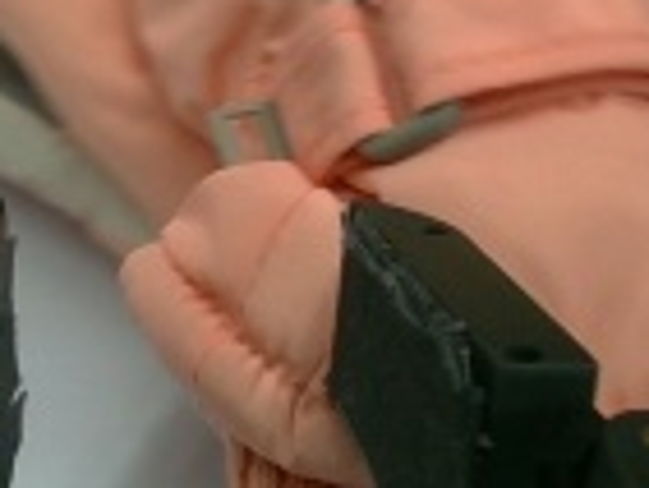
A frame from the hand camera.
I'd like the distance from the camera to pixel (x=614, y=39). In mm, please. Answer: 145 mm from the camera.
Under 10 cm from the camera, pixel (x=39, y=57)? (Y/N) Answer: N
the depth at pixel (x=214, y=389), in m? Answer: Around 0.124 m.
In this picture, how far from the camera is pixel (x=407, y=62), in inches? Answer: It's about 5.6 in away.
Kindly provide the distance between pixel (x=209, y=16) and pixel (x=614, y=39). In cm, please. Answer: The distance is about 5.9 cm.
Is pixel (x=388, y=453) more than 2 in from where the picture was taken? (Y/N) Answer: Y
